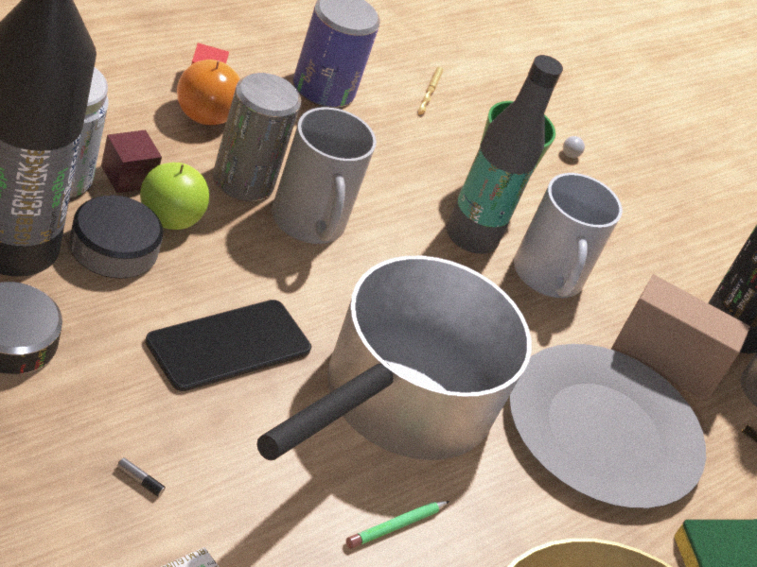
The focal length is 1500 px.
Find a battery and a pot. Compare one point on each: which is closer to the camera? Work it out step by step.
Battery: at (141, 476), depth: about 125.3 cm
Pot: at (427, 345), depth: about 146.5 cm
Depths: 125.3 < 146.5
Closer: battery
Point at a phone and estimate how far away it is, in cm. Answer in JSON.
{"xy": [227, 344], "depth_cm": 138.6}
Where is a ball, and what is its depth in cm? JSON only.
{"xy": [573, 146], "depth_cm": 173.6}
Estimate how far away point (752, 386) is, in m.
1.54
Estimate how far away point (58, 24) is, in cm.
121.6
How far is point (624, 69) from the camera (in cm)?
192.1
